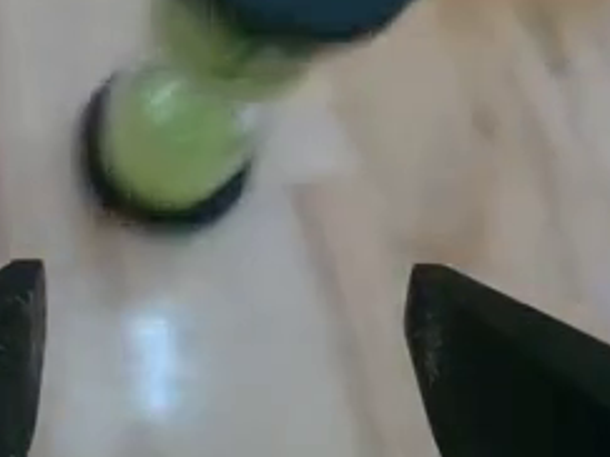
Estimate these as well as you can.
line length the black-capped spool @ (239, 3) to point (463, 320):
2 inches.
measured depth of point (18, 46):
8 inches.
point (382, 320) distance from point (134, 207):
3 inches.
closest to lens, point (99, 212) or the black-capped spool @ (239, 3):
The black-capped spool @ (239, 3).
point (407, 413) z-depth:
9 inches.
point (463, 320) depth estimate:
4 inches.
